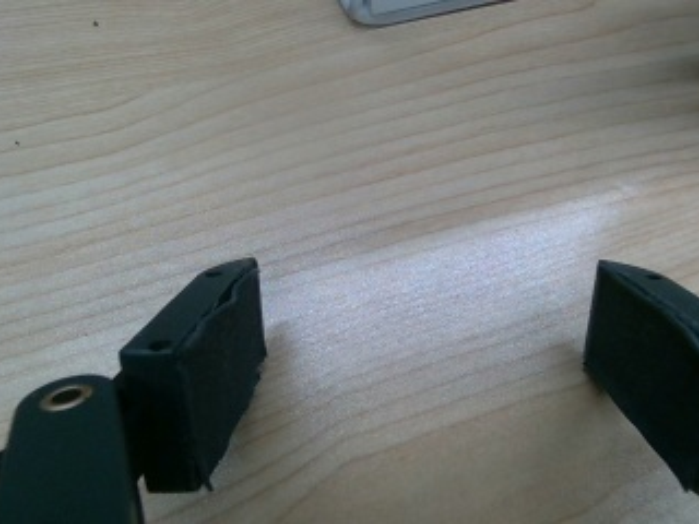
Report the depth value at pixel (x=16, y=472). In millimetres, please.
Approximately 51 mm.
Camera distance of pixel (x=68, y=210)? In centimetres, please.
Approximately 13.0 cm.
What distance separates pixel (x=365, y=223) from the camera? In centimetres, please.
Approximately 12.3 cm.
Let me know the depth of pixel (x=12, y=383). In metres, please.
Approximately 0.107 m.
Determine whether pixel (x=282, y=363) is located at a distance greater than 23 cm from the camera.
No.
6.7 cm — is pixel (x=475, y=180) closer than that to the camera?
No.
